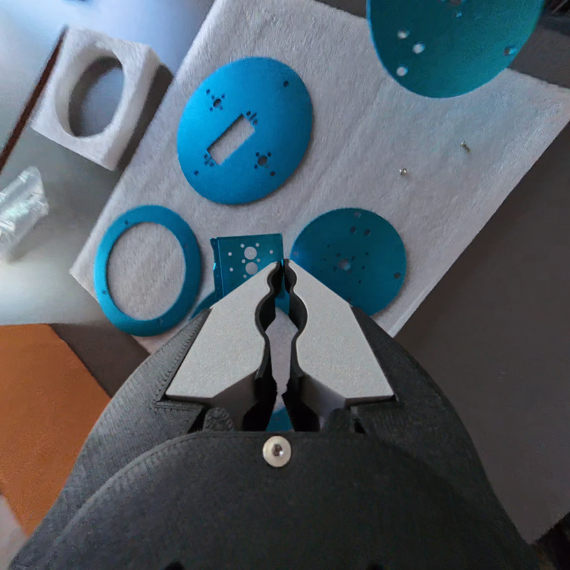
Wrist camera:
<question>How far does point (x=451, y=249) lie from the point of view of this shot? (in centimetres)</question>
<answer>15.3 centimetres</answer>
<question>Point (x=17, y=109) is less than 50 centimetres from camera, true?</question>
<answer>yes</answer>
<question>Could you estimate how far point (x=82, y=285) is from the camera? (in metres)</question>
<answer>0.242 metres</answer>
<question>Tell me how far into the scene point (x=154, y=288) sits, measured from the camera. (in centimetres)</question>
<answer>21.6 centimetres</answer>
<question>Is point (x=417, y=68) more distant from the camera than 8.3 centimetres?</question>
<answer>yes</answer>
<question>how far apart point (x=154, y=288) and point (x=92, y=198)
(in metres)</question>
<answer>0.125 metres</answer>
